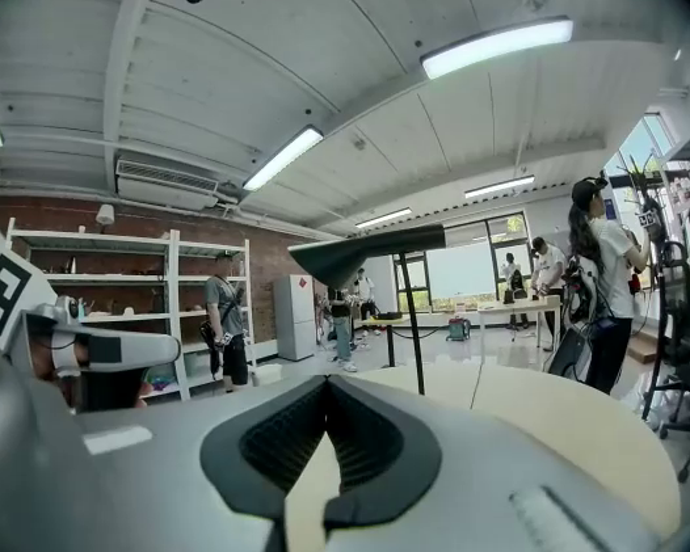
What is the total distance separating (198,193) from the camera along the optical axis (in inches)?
81.07

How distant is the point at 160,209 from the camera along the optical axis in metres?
2.005

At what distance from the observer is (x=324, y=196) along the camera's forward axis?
3293mm

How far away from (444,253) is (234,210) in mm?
4469

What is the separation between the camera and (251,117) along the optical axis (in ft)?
4.792

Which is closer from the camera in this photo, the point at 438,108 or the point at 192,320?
the point at 438,108

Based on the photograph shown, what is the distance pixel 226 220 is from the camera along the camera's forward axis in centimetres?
287.8

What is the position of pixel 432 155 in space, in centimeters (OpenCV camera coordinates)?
(118.7, -161.2, 234.1)

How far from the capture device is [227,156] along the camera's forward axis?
1903 mm

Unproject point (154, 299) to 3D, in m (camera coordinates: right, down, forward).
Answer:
(-2.020, 0.245, 1.564)

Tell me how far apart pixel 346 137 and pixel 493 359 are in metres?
3.312

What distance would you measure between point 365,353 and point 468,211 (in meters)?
3.704

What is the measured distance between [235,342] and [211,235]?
1.939 metres

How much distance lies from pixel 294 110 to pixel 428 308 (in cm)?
456.8

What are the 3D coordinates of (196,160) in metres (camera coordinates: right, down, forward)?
(-1.674, -1.343, 1.727)

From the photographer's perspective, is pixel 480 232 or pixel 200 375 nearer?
pixel 200 375

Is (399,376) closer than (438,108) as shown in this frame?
Yes

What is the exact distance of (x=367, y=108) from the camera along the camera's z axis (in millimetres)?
1387

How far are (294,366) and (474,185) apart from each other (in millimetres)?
4291

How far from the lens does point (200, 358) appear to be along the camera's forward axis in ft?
6.545

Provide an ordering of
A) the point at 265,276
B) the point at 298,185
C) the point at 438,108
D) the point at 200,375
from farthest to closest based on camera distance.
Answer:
the point at 265,276, the point at 298,185, the point at 200,375, the point at 438,108

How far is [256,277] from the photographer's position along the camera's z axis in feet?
10.445

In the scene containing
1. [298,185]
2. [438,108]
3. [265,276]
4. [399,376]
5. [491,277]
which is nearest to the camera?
[399,376]
